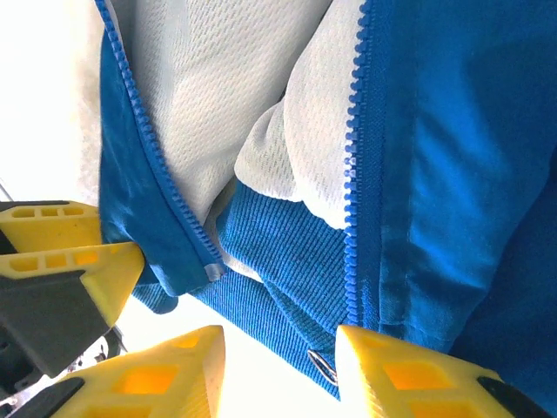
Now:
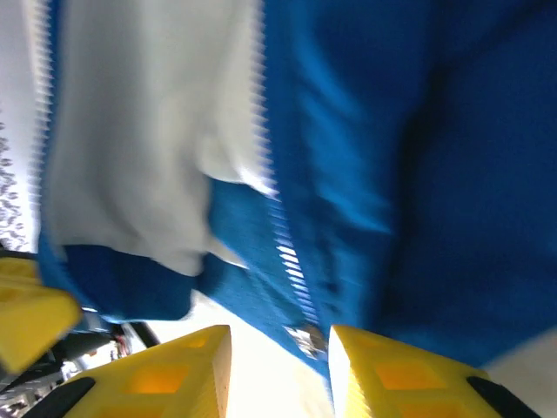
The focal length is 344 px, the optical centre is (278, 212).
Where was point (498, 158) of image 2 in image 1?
out of view
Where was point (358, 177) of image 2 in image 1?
[473, 234]
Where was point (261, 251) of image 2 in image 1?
[296, 273]
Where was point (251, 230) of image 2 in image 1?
[289, 251]
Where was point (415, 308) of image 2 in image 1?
[484, 362]
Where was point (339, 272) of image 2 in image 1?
[410, 318]
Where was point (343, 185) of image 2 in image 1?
[447, 237]
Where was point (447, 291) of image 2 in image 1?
[524, 350]
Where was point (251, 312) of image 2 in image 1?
[257, 325]
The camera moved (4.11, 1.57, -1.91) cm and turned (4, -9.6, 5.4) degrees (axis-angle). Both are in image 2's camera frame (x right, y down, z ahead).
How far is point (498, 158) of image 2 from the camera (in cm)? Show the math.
Same point in image 1: out of view, so can't triangulate
Depth ~ 8.9 cm
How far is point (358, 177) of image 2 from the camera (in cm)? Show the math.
Same point in image 1: (473, 234)
Lens distortion: small
Without the rotation = (473, 234) rotated by (-4, 9.6, -5.4) degrees = (562, 239)
Disparity in x = 562 - 358 = 204 px
Pixels from centre = 562 - 278 = 284 px
Depth = (focal length * move right - pixels from centre * move ahead) / disparity = (344 * 4.11 - 284 * (-1.91)) / 204 = (1413.84 - (-542.44)) / 204 = 1956.28 / 204 = 9.6 cm
